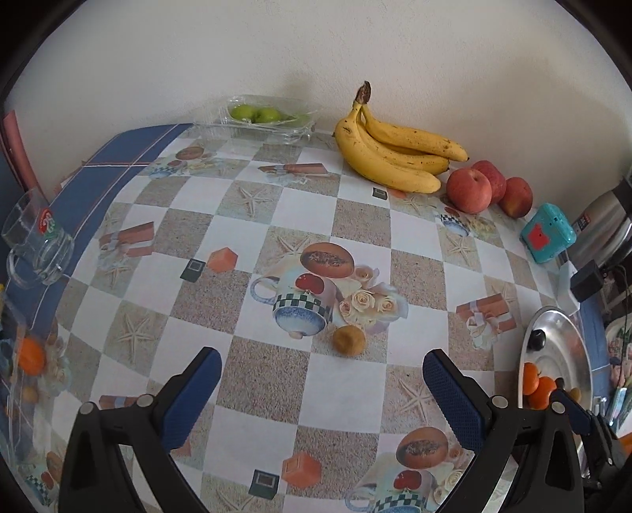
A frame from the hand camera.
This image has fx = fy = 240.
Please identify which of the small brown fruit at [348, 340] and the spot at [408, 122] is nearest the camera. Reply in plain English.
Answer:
Pretty sure it's the small brown fruit at [348, 340].
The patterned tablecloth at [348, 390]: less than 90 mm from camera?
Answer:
No.
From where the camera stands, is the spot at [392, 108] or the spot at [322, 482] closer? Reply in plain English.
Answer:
Closer: the spot at [322, 482]
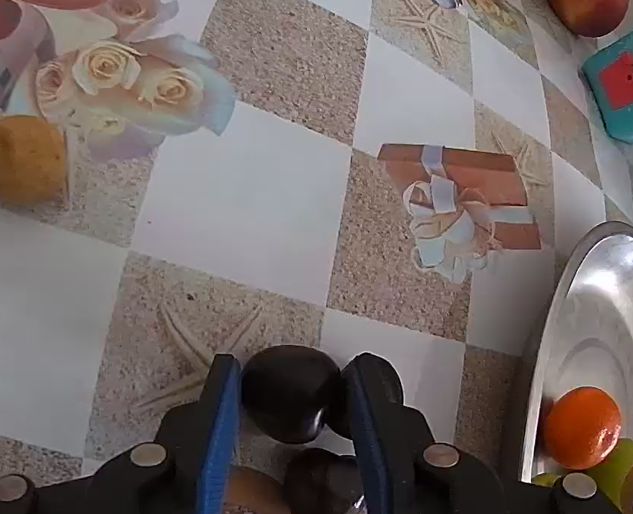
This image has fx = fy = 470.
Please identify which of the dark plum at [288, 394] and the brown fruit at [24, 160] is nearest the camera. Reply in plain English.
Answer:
Pretty sure it's the brown fruit.
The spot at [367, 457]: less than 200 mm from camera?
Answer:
Yes.
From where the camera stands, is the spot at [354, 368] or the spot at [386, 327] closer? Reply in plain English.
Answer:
Closer: the spot at [354, 368]
